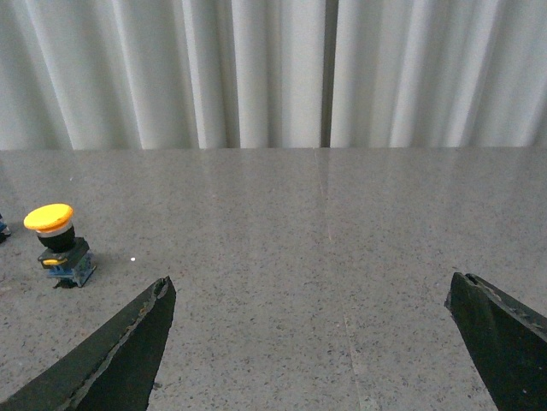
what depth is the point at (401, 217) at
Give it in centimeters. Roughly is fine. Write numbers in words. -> forty-three centimetres
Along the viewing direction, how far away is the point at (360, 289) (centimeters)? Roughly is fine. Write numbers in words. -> thirty-two centimetres
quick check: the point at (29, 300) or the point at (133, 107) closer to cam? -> the point at (29, 300)
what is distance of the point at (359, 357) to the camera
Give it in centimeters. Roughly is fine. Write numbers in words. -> twenty-six centimetres
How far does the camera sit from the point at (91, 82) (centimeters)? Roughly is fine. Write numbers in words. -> sixty-three centimetres
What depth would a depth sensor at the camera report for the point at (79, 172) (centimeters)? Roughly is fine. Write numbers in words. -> fifty-eight centimetres
